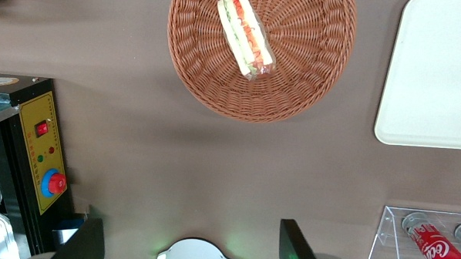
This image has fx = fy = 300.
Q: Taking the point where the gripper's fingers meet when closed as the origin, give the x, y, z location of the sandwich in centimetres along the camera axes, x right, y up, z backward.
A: (5.5, 19.0, -27.2)
